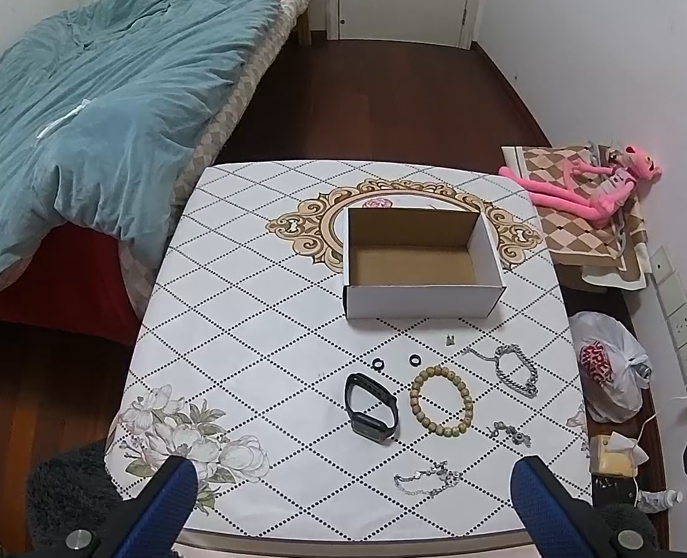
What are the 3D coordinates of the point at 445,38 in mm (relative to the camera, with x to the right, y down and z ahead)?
(640, -1632, 2104)

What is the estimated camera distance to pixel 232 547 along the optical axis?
29.8cm

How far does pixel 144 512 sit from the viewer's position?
72 millimetres

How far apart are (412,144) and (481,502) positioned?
52.48 inches

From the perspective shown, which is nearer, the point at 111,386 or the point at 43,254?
the point at 43,254

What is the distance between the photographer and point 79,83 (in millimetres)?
764

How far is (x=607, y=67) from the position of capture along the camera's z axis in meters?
0.870

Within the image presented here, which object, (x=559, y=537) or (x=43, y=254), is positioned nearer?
(x=559, y=537)

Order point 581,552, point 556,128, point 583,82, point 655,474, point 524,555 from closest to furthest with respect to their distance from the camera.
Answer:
point 581,552 → point 524,555 → point 655,474 → point 583,82 → point 556,128

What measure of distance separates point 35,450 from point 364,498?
1.012 m

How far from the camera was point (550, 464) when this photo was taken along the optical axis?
1.119 feet

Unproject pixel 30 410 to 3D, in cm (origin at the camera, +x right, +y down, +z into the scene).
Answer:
(-93.8, 33.3, 79.8)

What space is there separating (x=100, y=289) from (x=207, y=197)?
0.255 meters

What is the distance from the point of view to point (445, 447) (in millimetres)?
360

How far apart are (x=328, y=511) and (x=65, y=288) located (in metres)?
0.626

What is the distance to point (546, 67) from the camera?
1.278 m

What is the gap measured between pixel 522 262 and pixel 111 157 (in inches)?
24.09

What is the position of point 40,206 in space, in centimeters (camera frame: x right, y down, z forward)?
(-45.1, -13.4, 43.4)

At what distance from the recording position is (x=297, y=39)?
6.999 ft

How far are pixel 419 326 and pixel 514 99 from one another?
67.99 inches

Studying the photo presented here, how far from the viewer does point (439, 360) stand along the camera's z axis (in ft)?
1.372

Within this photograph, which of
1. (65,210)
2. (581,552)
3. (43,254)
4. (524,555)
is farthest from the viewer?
(43,254)
